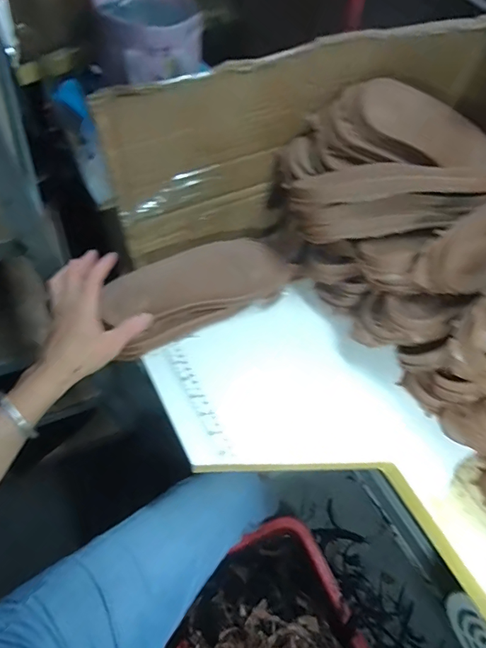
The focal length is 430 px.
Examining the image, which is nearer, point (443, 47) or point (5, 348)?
point (443, 47)

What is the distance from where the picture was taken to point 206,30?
1.054 meters

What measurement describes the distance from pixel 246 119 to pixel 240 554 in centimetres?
88.0

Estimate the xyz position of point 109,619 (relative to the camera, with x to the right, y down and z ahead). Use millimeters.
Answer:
(-158, 349, 484)

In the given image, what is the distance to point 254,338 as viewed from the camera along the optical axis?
578 millimetres

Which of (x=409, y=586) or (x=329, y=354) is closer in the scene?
(x=329, y=354)

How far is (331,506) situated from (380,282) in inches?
36.13

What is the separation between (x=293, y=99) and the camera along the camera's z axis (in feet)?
1.809

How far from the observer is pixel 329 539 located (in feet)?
3.882

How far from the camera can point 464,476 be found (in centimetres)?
49.0

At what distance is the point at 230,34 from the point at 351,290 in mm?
889

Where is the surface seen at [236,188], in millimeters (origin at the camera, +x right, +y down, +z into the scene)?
(-10, -187, 598)

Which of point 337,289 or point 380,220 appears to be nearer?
point 380,220

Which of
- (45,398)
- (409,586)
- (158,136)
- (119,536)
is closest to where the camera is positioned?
(45,398)

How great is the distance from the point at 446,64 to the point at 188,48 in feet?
1.398

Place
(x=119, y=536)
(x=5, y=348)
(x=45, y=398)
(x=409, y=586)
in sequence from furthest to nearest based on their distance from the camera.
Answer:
(x=409, y=586)
(x=5, y=348)
(x=119, y=536)
(x=45, y=398)

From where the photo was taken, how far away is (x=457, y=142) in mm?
580

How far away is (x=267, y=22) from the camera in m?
1.117

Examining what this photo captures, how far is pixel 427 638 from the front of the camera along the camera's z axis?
3.512 ft

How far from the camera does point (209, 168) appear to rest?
0.564 metres

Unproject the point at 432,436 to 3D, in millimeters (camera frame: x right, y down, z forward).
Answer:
(223, 134, 520)

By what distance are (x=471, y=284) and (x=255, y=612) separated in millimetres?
787

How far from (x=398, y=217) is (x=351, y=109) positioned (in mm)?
161
